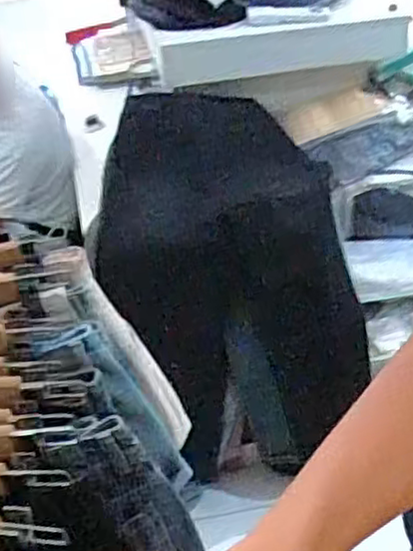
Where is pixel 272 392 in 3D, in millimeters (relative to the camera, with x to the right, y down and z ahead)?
(160, 283, 1646)

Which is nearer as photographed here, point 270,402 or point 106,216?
point 106,216

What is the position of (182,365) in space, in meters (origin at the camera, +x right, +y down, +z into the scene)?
(-0.055, 0.207, 1.574)

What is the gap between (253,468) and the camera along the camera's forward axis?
1646 millimetres

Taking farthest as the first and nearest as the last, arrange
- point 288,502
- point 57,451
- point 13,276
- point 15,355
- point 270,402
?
point 270,402 → point 13,276 → point 15,355 → point 57,451 → point 288,502

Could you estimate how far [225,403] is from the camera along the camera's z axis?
161.7 cm

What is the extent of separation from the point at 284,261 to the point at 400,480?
1.162m

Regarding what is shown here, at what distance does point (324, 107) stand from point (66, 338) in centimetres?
105.9

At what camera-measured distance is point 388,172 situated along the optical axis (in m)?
1.500

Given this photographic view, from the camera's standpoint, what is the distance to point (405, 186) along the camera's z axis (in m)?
1.503

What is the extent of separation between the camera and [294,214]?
1.510 metres

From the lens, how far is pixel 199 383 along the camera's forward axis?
1589 millimetres

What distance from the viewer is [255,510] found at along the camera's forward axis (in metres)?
1.617

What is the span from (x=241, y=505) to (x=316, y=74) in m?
1.002

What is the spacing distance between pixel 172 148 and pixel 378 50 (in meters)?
0.514

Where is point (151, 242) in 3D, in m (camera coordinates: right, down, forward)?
(-0.118, -0.070, 1.496)

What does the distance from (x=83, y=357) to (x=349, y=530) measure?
326 mm

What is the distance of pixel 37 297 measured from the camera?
68.3 cm

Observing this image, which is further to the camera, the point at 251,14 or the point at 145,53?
the point at 145,53

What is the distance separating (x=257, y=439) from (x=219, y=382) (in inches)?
6.97

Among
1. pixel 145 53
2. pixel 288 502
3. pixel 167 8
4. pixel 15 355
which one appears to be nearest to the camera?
pixel 288 502

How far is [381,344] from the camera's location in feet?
4.963

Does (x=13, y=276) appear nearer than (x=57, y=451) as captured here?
No
